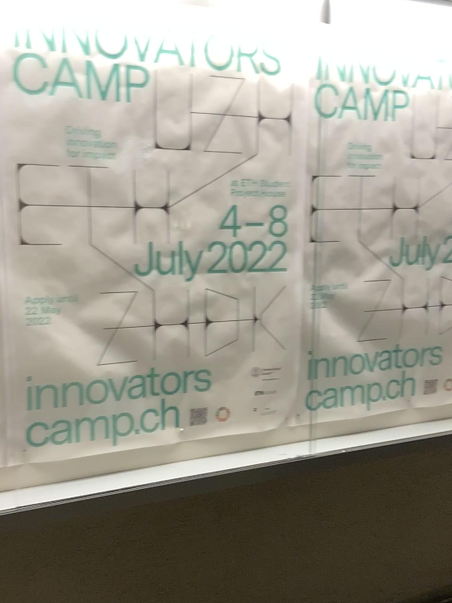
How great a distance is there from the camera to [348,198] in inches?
87.9

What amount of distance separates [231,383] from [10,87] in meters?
1.04

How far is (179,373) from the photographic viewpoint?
2.06 m

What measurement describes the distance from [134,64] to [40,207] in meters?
0.46

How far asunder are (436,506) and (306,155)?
4.72 ft

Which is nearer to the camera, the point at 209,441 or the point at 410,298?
the point at 209,441

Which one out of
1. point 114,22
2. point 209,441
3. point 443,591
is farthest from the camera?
point 443,591

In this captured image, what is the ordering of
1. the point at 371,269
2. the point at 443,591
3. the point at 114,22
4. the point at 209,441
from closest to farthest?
1. the point at 114,22
2. the point at 209,441
3. the point at 371,269
4. the point at 443,591

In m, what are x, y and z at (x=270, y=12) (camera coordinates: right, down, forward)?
(0.12, -0.78, 1.92)

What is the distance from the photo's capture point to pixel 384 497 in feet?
8.27

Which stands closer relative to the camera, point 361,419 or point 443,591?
point 361,419

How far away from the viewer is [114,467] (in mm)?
2018

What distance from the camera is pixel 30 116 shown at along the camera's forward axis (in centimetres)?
178

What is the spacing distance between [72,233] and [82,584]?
1.05 m

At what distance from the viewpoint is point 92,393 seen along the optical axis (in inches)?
76.8

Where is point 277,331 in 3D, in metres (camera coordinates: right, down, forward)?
(0.16, 0.09, 2.19)

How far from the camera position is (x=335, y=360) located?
7.56 ft

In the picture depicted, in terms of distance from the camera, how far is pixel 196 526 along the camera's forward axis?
2.19 metres

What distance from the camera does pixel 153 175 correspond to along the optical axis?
6.39 feet

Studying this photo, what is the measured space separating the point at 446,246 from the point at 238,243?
2.64 ft

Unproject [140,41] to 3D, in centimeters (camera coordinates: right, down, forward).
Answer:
(-23, -69, 188)

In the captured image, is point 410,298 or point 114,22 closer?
point 114,22

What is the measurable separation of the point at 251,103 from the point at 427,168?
683 millimetres
